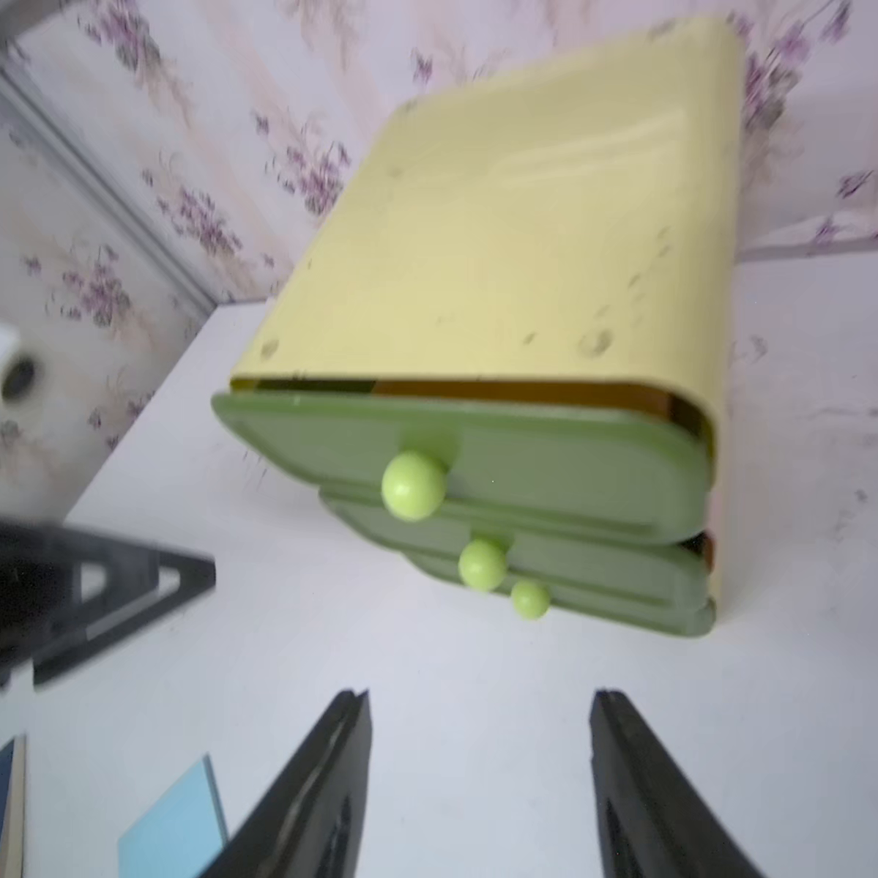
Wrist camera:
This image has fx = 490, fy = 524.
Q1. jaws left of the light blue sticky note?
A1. no

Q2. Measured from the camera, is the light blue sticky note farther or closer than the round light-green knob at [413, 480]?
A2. farther

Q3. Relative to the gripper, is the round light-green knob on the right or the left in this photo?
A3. left

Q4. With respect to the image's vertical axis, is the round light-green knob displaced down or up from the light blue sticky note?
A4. up

